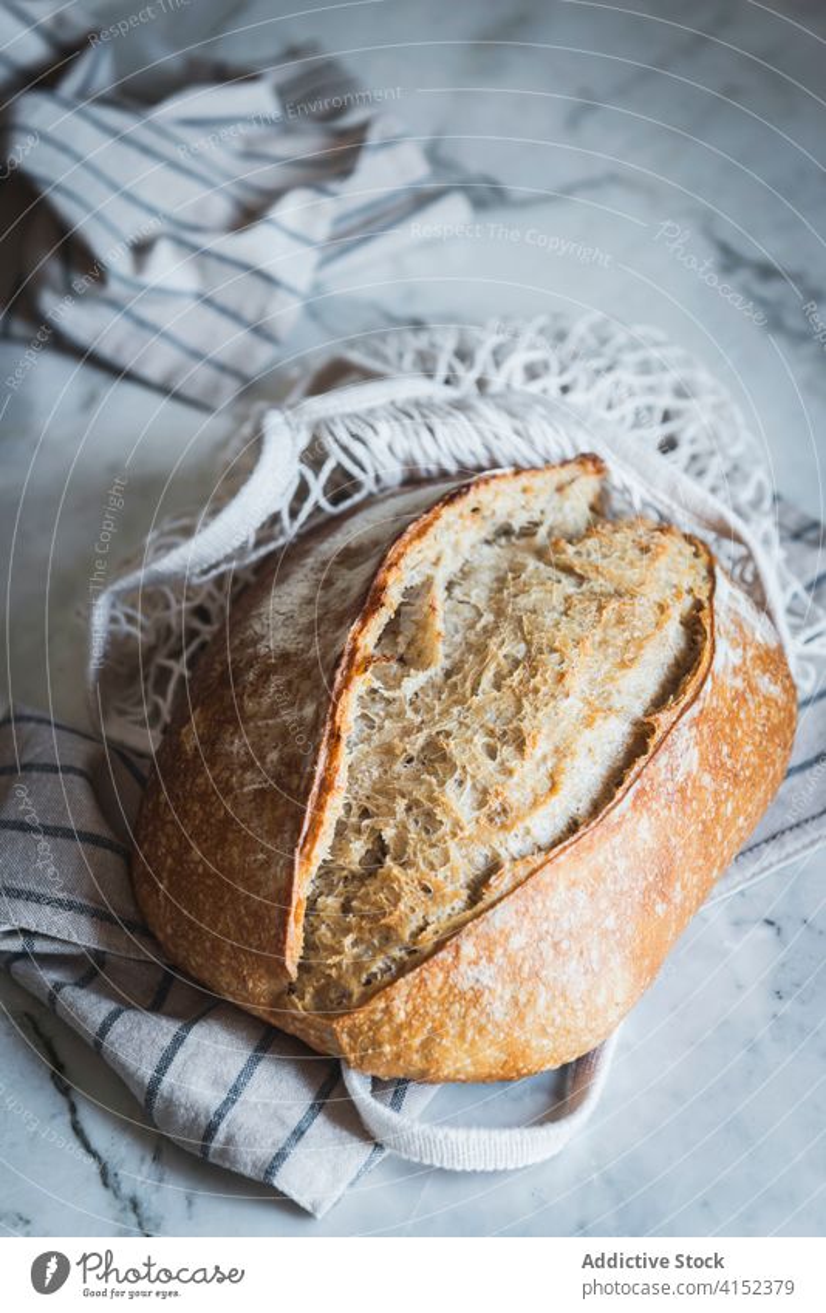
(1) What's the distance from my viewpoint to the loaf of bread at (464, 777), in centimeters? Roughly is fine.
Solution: 66 cm
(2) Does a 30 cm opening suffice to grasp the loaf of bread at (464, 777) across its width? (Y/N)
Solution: Y
